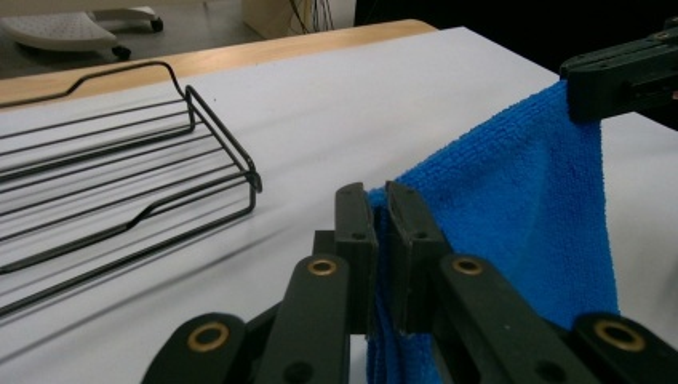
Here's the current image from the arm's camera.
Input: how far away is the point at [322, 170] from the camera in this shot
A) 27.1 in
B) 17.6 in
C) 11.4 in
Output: C
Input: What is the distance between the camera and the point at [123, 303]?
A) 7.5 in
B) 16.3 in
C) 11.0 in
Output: A
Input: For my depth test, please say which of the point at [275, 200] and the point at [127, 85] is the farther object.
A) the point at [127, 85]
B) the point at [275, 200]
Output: A
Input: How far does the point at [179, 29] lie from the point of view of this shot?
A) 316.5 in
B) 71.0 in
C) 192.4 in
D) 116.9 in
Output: B
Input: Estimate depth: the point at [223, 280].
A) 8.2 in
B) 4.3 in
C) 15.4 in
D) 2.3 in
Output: A
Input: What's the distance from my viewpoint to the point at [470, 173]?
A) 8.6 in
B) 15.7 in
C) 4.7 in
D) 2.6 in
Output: C
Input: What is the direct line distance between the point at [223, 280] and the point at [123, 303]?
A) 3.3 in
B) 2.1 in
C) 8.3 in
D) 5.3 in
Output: B
